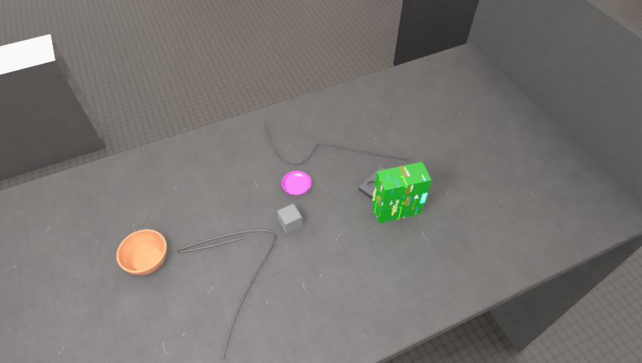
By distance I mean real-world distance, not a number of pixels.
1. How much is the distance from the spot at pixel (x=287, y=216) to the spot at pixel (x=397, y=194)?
Approx. 20.8 cm
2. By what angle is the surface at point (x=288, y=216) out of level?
Approx. 0 degrees
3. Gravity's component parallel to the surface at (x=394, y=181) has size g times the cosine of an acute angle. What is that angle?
Approx. 90 degrees
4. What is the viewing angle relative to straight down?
Approx. 37 degrees
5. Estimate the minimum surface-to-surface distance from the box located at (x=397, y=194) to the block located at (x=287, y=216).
Approx. 14.5 cm
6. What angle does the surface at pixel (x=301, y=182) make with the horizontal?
Approx. 0 degrees
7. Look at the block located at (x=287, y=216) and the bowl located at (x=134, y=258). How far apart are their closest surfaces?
Approx. 20.9 cm
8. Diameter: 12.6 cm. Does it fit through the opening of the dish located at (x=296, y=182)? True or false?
False
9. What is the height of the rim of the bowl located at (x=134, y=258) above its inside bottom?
Approx. 3.4 cm
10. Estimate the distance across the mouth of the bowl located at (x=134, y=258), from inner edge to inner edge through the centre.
Approx. 8.0 cm
